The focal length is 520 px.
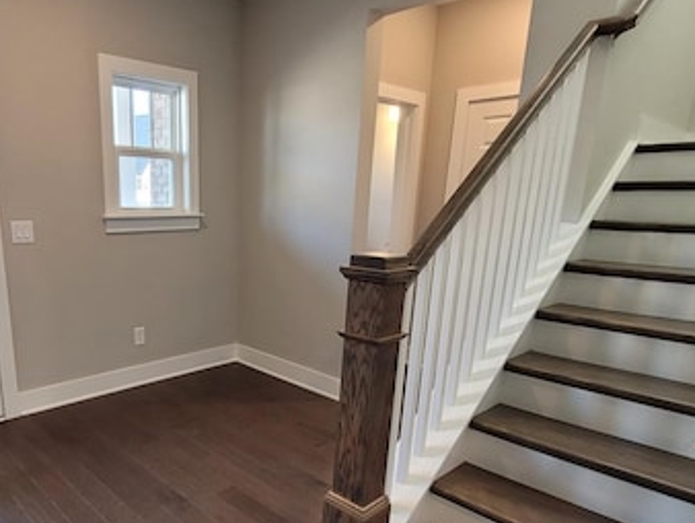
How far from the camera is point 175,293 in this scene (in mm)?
3581

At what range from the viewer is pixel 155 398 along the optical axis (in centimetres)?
316

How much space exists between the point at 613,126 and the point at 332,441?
77.0 inches

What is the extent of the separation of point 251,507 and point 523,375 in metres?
1.20

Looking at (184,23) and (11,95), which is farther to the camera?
(184,23)

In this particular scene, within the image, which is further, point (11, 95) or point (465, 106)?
point (465, 106)

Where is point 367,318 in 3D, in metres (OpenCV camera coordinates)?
(0.04, 0.17, 1.51)

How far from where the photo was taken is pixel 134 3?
10.4 ft

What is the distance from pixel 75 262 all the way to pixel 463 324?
2.32 m

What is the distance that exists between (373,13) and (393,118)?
1.47 m

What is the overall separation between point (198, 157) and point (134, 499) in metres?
2.38

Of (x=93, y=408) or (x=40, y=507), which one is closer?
(x=40, y=507)

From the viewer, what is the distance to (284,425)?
2970mm

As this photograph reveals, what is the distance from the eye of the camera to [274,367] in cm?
383

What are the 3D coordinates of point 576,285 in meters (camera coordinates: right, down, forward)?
(0.88, 0.13, 2.40)

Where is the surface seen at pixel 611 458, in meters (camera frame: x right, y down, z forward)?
(0.76, 0.61, 1.72)

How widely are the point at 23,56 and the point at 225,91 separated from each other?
141 cm

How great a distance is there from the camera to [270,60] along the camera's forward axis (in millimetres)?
3730

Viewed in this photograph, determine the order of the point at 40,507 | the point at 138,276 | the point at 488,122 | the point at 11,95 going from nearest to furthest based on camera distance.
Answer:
the point at 40,507 → the point at 11,95 → the point at 138,276 → the point at 488,122

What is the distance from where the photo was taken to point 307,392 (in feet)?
11.6

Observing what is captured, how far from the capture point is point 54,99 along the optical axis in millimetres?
2791

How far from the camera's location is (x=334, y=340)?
11.4 feet

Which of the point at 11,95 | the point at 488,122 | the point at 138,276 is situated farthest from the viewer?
the point at 488,122
